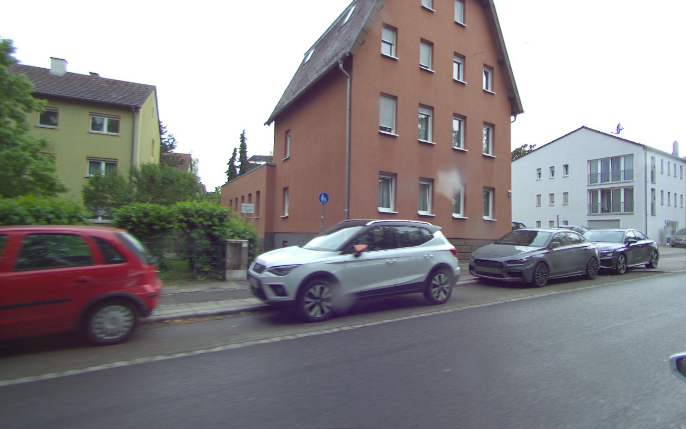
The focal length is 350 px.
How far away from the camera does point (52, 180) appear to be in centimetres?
1096

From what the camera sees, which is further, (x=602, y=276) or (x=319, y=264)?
(x=602, y=276)

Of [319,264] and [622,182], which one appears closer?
[319,264]

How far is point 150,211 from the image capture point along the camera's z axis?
1059 centimetres

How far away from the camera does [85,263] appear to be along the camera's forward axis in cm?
421

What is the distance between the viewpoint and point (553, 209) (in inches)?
1428

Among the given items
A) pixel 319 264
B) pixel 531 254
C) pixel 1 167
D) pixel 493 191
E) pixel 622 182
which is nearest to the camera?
pixel 319 264

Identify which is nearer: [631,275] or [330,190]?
[631,275]

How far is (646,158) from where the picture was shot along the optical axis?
31.1 m

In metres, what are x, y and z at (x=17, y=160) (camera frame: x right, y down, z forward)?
(-9.93, -1.64, 10.64)

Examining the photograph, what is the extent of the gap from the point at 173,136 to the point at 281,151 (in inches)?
1038

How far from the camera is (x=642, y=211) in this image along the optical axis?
99.2 ft

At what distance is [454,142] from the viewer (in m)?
16.3

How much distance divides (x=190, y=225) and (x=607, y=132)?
36758mm

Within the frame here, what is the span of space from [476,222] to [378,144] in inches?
247

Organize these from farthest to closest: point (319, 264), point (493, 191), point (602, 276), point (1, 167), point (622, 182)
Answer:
1. point (622, 182)
2. point (493, 191)
3. point (1, 167)
4. point (602, 276)
5. point (319, 264)

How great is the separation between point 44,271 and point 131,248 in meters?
0.89

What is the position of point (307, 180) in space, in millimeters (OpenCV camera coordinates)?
(-1769, -1612, 16103)

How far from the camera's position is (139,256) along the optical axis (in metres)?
4.64

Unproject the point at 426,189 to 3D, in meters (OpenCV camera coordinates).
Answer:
(3.48, -1.14, 15.15)

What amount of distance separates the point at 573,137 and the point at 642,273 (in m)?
29.5

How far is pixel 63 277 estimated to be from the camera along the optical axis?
4027 millimetres

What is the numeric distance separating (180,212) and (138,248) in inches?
266
